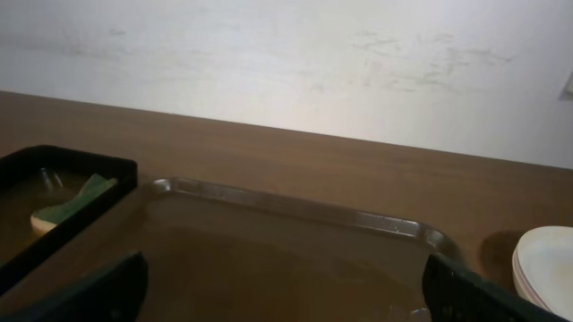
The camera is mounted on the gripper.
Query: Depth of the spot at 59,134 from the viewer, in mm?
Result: 558 millimetres.
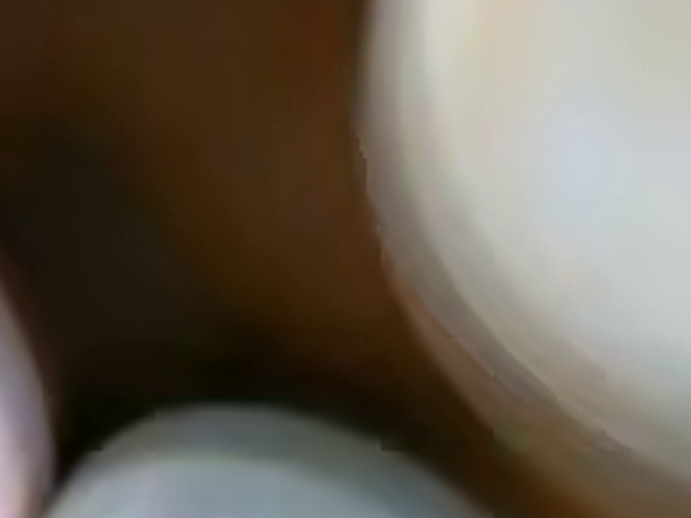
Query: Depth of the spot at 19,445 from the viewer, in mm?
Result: 327 millimetres.
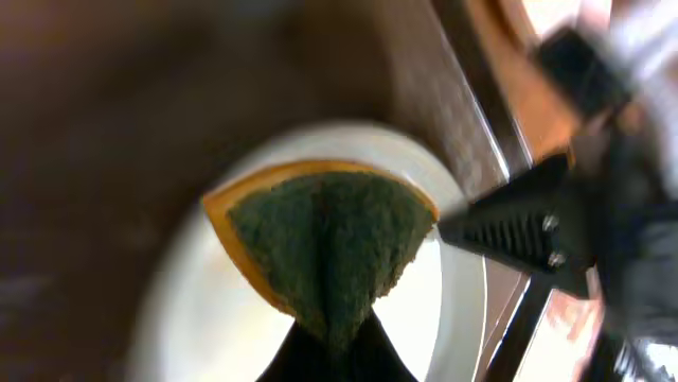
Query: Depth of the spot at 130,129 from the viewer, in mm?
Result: 121 millimetres.
